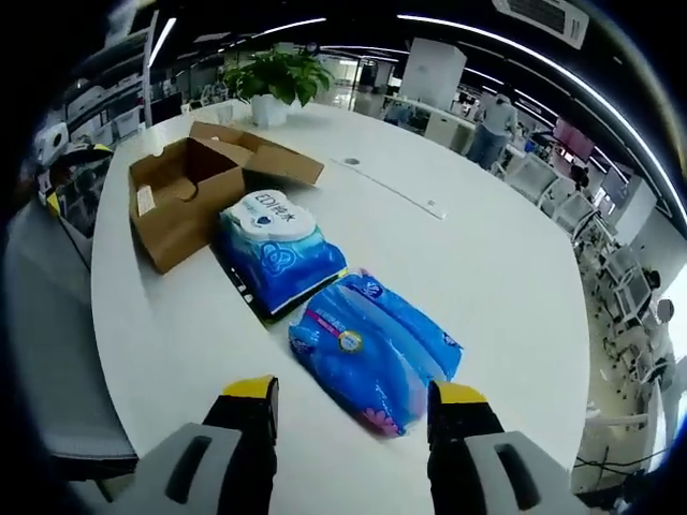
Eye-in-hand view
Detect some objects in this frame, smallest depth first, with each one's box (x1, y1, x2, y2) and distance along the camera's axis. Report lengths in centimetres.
1. blue wet wipes package: [289, 270, 462, 436], 16.2 cm
2. blue wet wipes package: [218, 190, 346, 313], 19.7 cm
3. brown cardboard box: [130, 122, 323, 274], 35.6 cm
4. white cabinet: [424, 113, 472, 153], 241.2 cm

